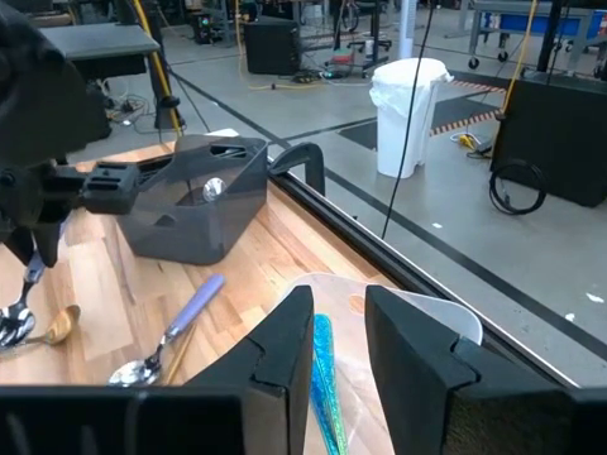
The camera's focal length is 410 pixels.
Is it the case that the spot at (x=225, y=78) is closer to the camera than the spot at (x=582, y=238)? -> No.
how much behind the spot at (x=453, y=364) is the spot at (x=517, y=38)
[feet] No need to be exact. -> By about 14 feet.
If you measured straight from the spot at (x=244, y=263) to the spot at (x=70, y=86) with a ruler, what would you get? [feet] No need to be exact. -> Close to 1 foot.
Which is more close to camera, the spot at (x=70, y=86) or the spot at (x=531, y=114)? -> It's the spot at (x=70, y=86).
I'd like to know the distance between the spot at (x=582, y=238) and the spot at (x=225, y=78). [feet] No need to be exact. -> Around 12 feet, point to point.
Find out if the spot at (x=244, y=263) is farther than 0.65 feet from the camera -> Yes.
